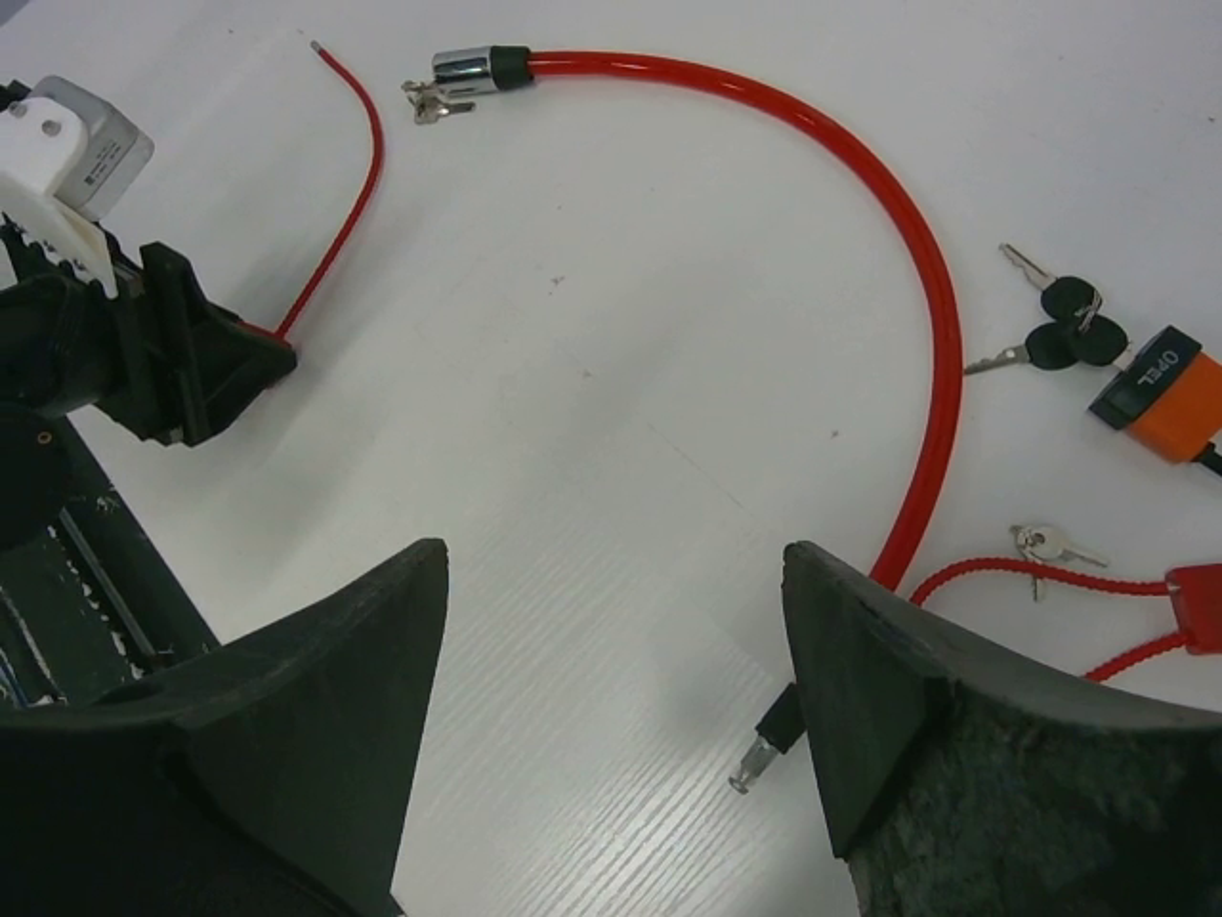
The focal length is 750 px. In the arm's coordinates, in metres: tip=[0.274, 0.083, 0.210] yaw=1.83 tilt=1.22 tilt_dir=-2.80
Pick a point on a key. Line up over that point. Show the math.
Key: pixel (1045, 348)
Spot straight below the gripper: (716, 656)
Error right in the image ≈ 0.156 m
Error up in the image ≈ 0.133 m
Image right, in the arm's axes = (cos(yaw), sin(yaw)) = (cos(1.83), sin(1.83)) = (-0.256, 0.967)
Image up, in the arm's axes = (-sin(yaw), cos(yaw)) = (-0.967, -0.256)
Move = error right · image right + error up · image up = 0.156 · (-0.256, 0.967) + 0.133 · (-0.967, -0.256) = (-0.169, 0.117) m
New position = tip + move = (0.274, 0.083) + (-0.169, 0.117) = (0.105, 0.200) m
Length of the move = √((-0.169)² + 0.117²) = 0.206 m
Already lined up (within 0.02 m)? 0.206 ≥ 0.02, so no
